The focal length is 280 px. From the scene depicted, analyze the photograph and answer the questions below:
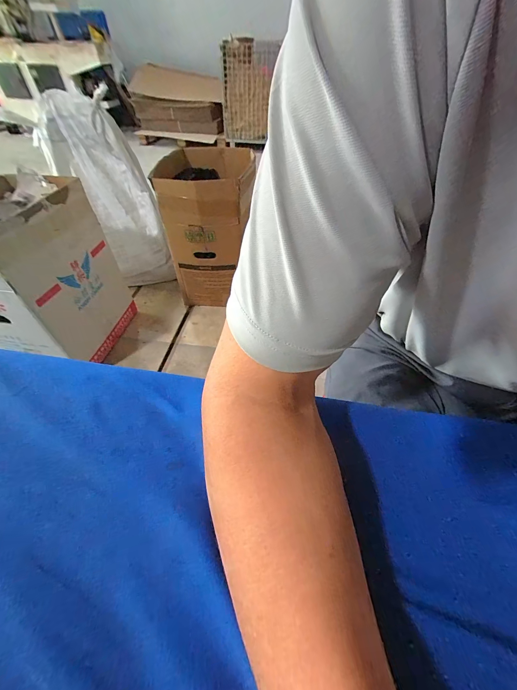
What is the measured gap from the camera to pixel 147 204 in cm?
126.6

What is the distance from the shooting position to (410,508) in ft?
0.696

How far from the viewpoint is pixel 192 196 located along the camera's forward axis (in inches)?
36.41

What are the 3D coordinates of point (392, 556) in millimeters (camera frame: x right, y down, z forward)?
(89, 141, 188)

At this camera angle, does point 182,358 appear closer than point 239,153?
Yes

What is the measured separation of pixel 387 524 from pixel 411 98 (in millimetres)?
241

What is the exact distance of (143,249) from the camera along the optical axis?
1.305 metres

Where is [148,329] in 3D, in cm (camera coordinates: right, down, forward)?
(-46.6, -6.7, 117.7)

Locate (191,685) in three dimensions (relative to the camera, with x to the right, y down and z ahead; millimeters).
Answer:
(-35, 177, 145)

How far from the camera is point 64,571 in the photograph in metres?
0.174

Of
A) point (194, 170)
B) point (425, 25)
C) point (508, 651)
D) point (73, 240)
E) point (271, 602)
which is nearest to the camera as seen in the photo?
point (425, 25)

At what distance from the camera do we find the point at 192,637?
0.157 meters

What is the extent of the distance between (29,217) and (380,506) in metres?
0.963

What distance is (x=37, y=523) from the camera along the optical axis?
0.625 feet

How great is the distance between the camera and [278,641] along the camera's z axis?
4.78 inches

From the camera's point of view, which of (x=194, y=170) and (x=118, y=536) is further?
(x=194, y=170)

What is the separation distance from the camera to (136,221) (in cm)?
126.5

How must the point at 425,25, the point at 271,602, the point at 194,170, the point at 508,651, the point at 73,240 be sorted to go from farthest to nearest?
the point at 194,170
the point at 73,240
the point at 508,651
the point at 271,602
the point at 425,25

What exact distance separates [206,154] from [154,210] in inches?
13.00

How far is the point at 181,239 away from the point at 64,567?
1038 millimetres

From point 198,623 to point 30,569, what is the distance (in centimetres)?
11.0

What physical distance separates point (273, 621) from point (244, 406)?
9.7 centimetres
